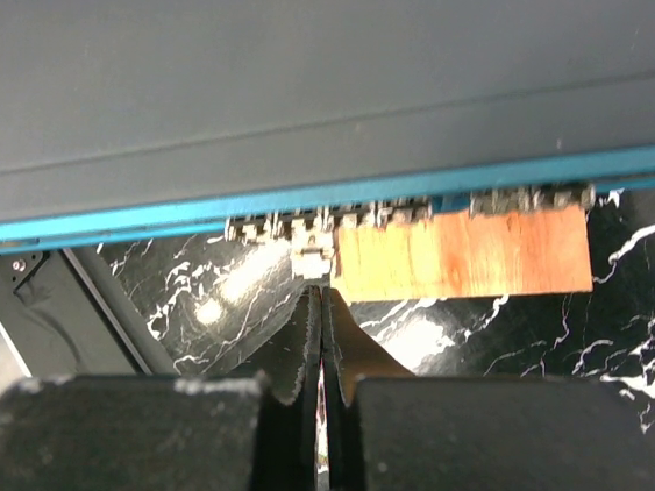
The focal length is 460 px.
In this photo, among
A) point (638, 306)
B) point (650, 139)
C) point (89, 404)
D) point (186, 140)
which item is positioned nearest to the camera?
point (89, 404)

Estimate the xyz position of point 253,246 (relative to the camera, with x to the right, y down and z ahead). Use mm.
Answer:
(-77, 1, 473)

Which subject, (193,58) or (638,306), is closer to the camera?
(193,58)

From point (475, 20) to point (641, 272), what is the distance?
0.35m

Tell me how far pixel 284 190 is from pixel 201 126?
3.0 centimetres

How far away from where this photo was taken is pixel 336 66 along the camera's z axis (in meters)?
0.12

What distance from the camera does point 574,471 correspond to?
30 millimetres

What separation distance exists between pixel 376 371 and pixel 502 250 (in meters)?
0.34

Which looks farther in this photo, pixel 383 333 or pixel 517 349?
pixel 383 333

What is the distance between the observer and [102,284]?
0.53 m

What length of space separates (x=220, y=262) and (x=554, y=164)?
41.6 cm

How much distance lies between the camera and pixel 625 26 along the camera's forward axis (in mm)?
100

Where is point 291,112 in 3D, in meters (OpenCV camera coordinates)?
(-0.009, -0.034, 0.117)

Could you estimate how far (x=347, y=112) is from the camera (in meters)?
0.11

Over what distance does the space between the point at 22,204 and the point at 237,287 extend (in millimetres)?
346

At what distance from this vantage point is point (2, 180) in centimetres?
13.6

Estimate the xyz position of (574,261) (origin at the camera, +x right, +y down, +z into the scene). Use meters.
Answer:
(0.204, 0.013, 0.376)

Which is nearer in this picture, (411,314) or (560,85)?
(560,85)

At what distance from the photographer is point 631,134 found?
99 millimetres

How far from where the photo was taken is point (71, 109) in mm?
133

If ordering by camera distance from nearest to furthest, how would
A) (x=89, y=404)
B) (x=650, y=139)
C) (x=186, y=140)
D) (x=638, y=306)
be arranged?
(x=89, y=404) < (x=650, y=139) < (x=186, y=140) < (x=638, y=306)

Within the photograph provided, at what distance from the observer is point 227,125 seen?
0.397 ft

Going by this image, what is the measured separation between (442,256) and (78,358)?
42.7 cm
